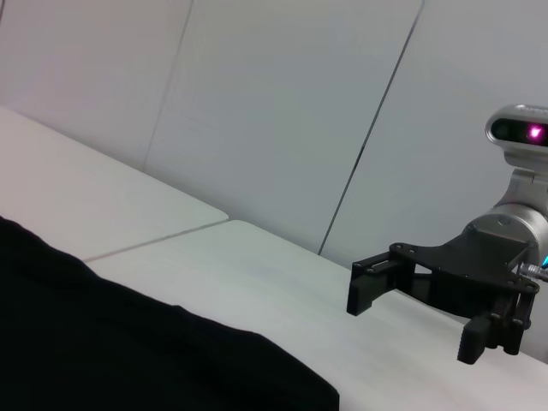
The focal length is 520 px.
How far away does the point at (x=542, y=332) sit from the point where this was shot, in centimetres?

82.8 cm

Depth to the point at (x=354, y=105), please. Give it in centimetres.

88.0 cm

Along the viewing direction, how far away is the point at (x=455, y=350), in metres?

0.710 m

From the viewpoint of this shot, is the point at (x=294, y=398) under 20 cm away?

no

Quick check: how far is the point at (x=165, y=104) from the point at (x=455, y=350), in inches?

25.5 in

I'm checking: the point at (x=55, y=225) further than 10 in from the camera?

yes

